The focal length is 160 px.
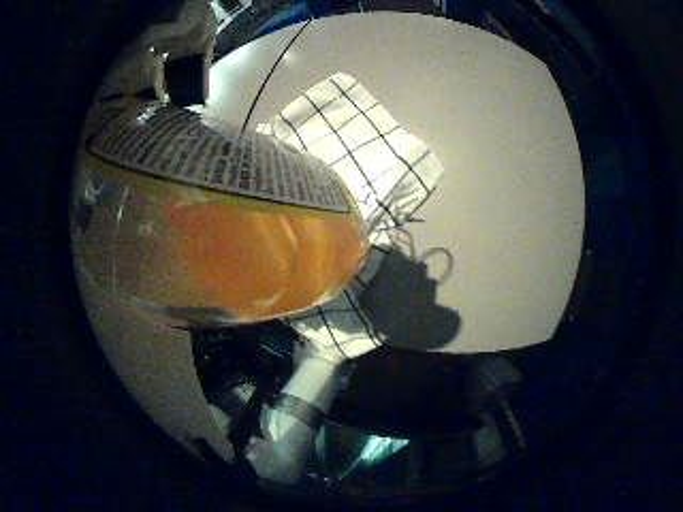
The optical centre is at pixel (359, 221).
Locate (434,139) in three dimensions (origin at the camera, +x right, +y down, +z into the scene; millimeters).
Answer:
(111, -119, 225)

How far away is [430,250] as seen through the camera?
0.216 metres

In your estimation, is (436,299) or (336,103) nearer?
(436,299)

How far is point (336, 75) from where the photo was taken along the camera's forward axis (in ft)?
0.803

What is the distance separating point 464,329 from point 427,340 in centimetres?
6.3

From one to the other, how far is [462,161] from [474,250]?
0.137 metres

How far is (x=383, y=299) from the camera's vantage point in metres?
0.222

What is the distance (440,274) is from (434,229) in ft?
0.219

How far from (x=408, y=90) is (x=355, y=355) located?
1.487 ft

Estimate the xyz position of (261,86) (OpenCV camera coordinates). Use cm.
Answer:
(-27.5, -34.7, 30.1)

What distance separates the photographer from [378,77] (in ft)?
0.816

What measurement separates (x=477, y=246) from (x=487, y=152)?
0.153 metres

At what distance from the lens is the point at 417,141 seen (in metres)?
0.175

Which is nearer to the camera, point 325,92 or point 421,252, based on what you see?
point 421,252

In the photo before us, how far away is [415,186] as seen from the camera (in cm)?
19.5

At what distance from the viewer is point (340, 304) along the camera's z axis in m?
0.201

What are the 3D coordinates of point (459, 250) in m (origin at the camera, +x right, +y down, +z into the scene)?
(0.140, 0.051, 0.209)

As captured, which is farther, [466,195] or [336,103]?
[336,103]

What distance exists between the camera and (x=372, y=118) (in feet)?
0.769

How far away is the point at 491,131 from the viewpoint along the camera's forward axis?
20.8cm

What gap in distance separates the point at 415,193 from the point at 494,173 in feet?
0.484
